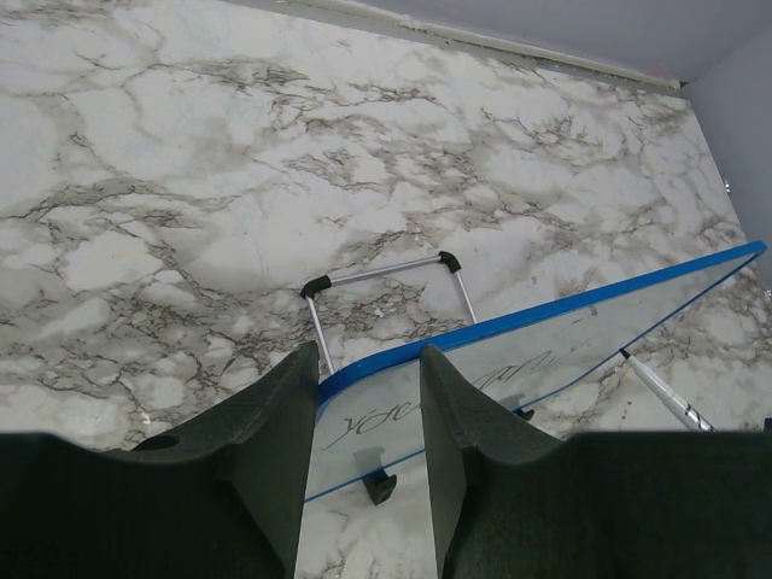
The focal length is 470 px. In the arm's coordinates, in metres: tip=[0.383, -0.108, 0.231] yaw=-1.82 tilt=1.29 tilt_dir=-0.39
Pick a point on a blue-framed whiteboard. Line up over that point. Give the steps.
Blue-framed whiteboard: at (352, 422)
Where the gripper would land: (368, 355)
Error right in the image ≈ 0.014 m, after correcting for the viewing angle (in raw pixels, the point is left of the landing spot)
Error up in the image ≈ -0.015 m
Image right, in the arm's axes = (cos(yaw), sin(yaw)) = (cos(-1.82), sin(-1.82)) = (-0.247, -0.969)
Image up, in the arm's axes = (-sin(yaw), cos(yaw)) = (0.969, -0.247)
Move = error right × image right + error up × image up = 0.014 × (-0.247, -0.969) + (-0.015) × (0.969, -0.247) = (-0.018, -0.010) m
New position = tip + move = (0.383, -0.108) + (-0.018, -0.010) = (0.365, -0.118) m
Distance to move = √((-0.018)² + (-0.010)²) = 0.021 m
Lined up to begin with (within 0.02 m)? 0.021 ≥ 0.02, so no
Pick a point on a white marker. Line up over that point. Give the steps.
White marker: at (677, 404)
Where the gripper would land: (368, 355)
Error right in the image ≈ 0.200 m
Error up in the image ≈ 0.002 m
Image right, in the arm's axes = (cos(yaw), sin(yaw)) = (cos(-1.82), sin(-1.82)) = (-0.247, -0.969)
Image up, in the arm's axes = (-sin(yaw), cos(yaw)) = (0.969, -0.247)
Move = error right × image right + error up × image up = 0.200 × (-0.247, -0.969) + 0.002 × (0.969, -0.247) = (-0.047, -0.194) m
New position = tip + move = (0.383, -0.108) + (-0.047, -0.194) = (0.336, -0.302) m
Distance to move = √((-0.047)² + (-0.194)²) = 0.200 m
Lined up to begin with (within 0.02 m)? 0.200 ≥ 0.02, so no
